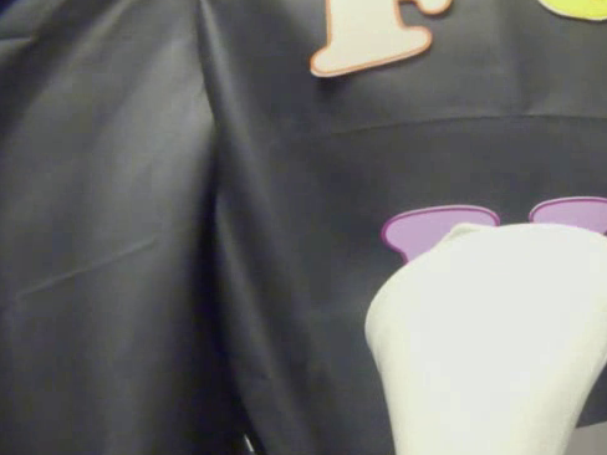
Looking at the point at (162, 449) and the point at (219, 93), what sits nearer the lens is the point at (162, 449).
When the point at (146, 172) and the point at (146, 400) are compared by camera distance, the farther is the point at (146, 172).
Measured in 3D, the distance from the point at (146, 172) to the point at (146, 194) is 32 mm.
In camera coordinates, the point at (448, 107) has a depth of 485 mm.
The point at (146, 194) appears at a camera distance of 456 mm.
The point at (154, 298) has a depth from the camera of 435 mm.
